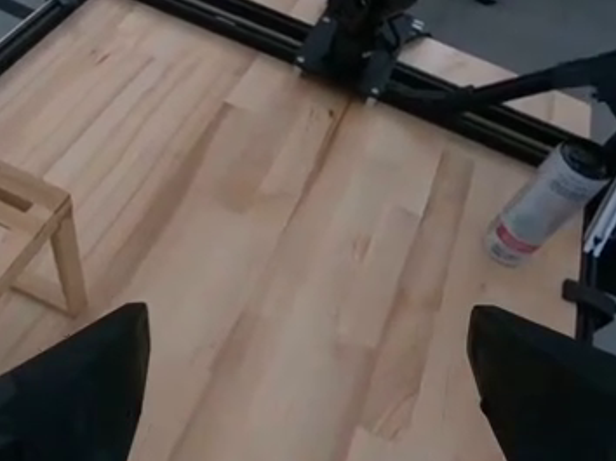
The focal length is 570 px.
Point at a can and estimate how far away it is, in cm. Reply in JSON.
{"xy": [571, 174], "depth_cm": 54.0}
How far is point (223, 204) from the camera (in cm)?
62.7
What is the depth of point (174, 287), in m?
0.558
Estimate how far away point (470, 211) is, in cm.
69.0
